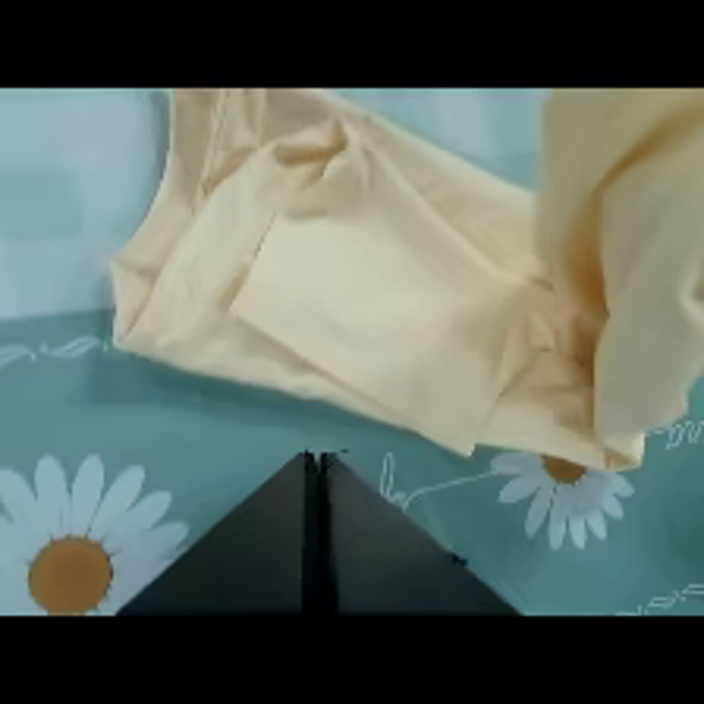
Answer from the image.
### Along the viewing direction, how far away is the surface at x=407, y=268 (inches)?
about 18.5 in

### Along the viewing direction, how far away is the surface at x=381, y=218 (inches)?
about 18.4 in

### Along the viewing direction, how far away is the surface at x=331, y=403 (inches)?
about 17.0 in

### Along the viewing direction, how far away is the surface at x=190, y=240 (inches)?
about 16.3 in

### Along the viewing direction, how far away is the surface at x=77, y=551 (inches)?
about 14.3 in

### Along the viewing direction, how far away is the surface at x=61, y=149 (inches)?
about 15.4 in

